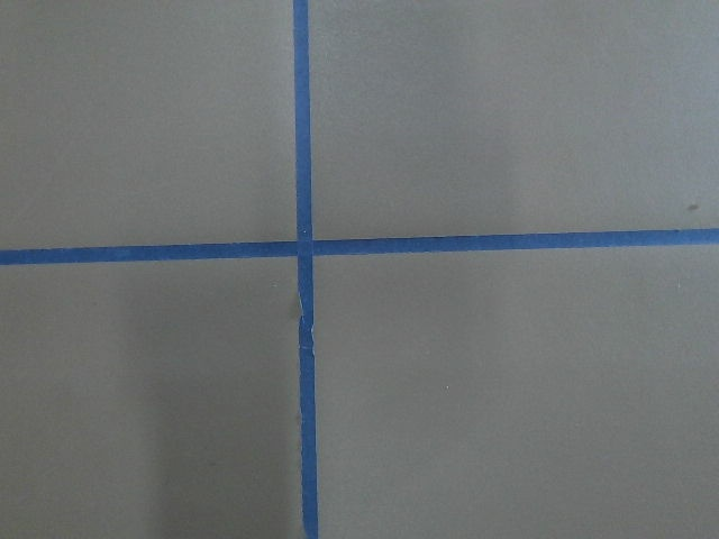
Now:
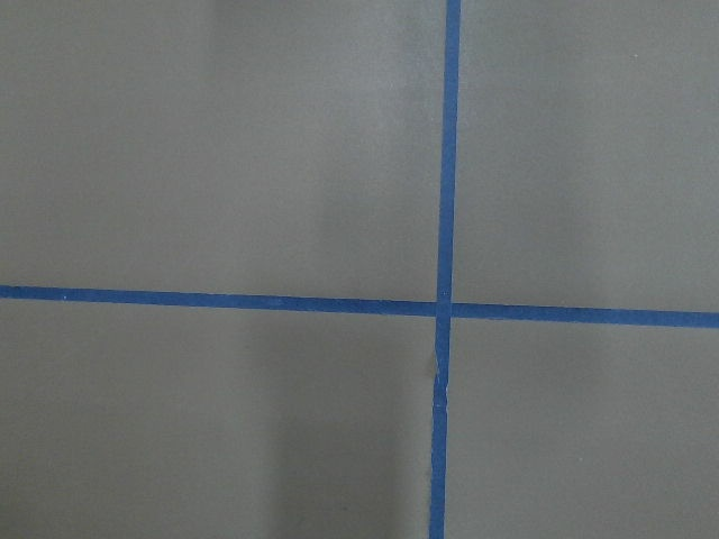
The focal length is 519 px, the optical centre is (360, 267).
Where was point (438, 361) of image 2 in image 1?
[302, 301]
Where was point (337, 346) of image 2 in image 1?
[194, 295]
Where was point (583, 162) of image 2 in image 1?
[438, 88]
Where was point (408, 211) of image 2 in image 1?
[262, 147]
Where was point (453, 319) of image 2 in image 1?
[315, 257]
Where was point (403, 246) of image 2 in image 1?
[259, 184]
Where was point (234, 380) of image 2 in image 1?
[81, 341]
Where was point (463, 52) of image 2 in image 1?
out of view
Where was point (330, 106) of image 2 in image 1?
[171, 34]
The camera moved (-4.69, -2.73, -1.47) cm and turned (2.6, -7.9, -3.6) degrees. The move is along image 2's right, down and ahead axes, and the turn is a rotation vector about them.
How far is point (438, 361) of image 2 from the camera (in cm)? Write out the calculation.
Same point in image 1: (302, 301)
Lens distortion: small
Corrected for the turn = (302, 301) rotated by (-2.6, 7.9, 3.6) degrees = (371, 323)
Disparity in x = 371 - 438 = -67 px
Pixels from centre = 371 - 360 = 11 px
Depth = (focal length * move right - pixels from centre * move ahead) / disparity = (519 * (-4.69) - 11 * (-1.47)) / (-67) = (-2434.11 - (-16.17)) / (-67) = -2417.94 / (-67) = 36.1 cm
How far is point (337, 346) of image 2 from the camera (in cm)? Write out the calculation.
Same point in image 1: (194, 295)
Lens distortion: small
Corrected for the turn = (194, 295) rotated by (-2.6, 7.9, 3.6) degrees = (268, 309)
Disparity in x = 268 - 337 = -69 px
Pixels from centre = 268 - 360 = -92 px
Depth = (focal length * move right - pixels from centre * move ahead) / disparity = (519 * (-4.69) - (-92) * (-1.47)) / (-69) = (-2434.11 - 135.24) / (-69) = -2569.35 / (-69) = 37.2 cm
